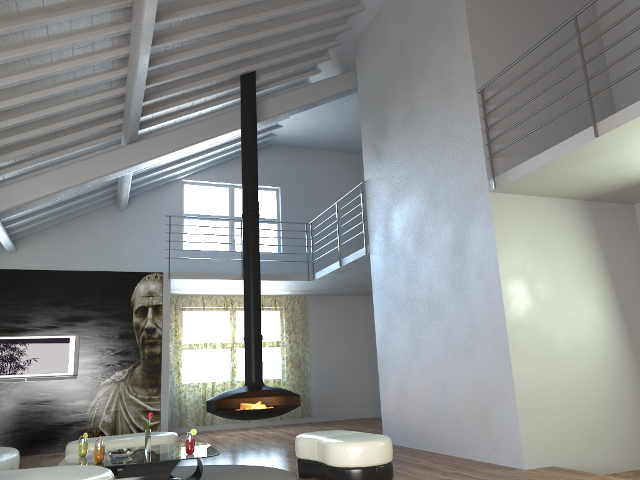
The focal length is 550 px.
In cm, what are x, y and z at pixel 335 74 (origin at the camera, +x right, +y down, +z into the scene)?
(27, -279, 934)

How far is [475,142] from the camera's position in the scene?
18.2 ft

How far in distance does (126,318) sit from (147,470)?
467 cm

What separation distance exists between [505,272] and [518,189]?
815 millimetres

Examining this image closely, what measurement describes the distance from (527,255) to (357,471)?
257cm

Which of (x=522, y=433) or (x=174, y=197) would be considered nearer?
(x=522, y=433)

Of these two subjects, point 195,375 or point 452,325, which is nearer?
point 452,325

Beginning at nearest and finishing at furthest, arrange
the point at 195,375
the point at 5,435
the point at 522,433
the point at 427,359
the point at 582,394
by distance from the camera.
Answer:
the point at 522,433
the point at 582,394
the point at 427,359
the point at 5,435
the point at 195,375

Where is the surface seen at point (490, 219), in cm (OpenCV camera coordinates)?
(163, -20, 530)

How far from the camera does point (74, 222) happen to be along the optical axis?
10.2 meters

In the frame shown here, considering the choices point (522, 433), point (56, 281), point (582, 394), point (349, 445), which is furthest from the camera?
point (56, 281)

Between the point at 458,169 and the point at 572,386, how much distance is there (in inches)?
93.6

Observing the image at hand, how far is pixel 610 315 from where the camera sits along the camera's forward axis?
5.50 metres

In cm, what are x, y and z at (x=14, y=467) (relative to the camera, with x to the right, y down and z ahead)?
(-258, 193, 468)

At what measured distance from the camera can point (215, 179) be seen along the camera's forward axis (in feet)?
37.3

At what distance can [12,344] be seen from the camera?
25.7 feet

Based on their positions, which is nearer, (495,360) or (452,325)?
(495,360)

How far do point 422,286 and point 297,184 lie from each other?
6.13m

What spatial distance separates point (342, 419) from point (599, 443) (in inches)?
260

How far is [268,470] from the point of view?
527 cm

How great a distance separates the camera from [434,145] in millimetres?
6257

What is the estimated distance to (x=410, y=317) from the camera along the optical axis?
6.60 m

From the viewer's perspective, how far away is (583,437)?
5024 mm
